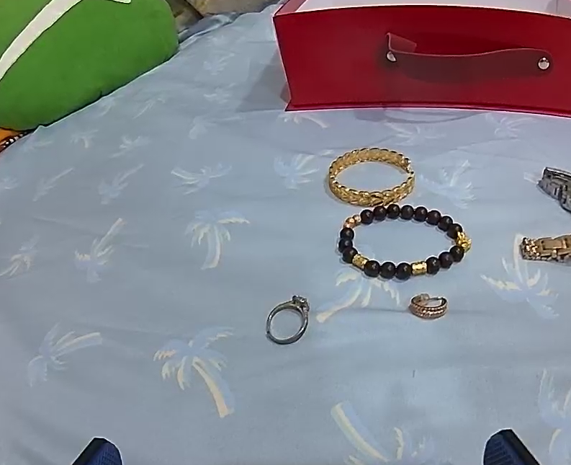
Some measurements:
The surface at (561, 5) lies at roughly 0.420m from the camera.
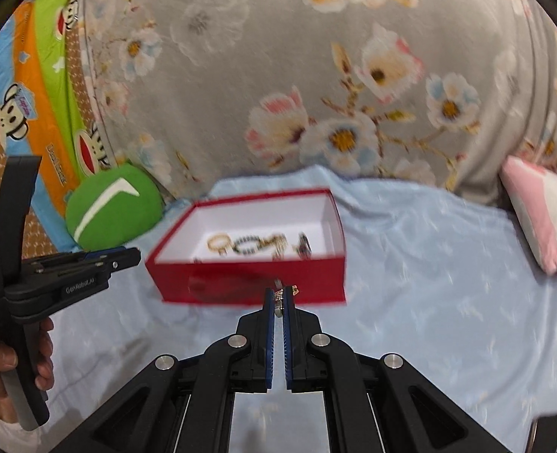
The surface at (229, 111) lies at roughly 0.556m from the camera.
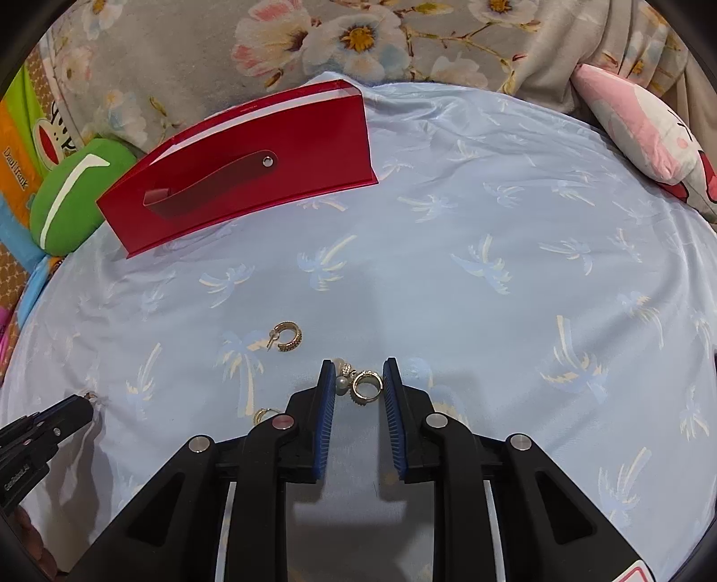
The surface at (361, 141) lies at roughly 0.225m from the camera.
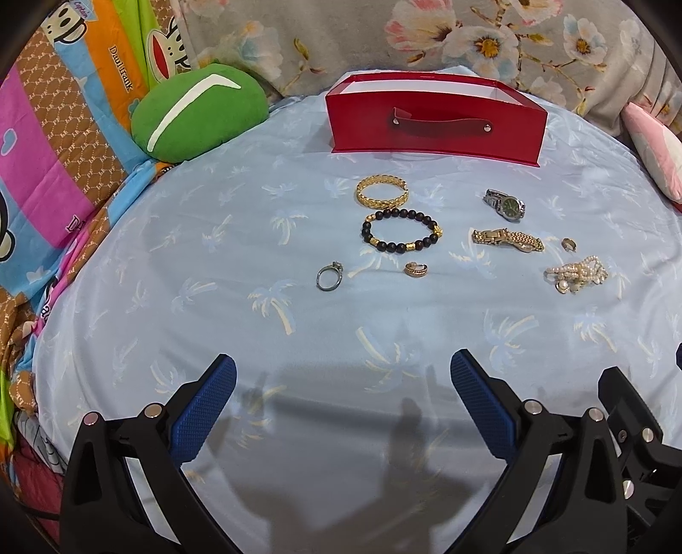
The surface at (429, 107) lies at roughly 0.279m from the camera.
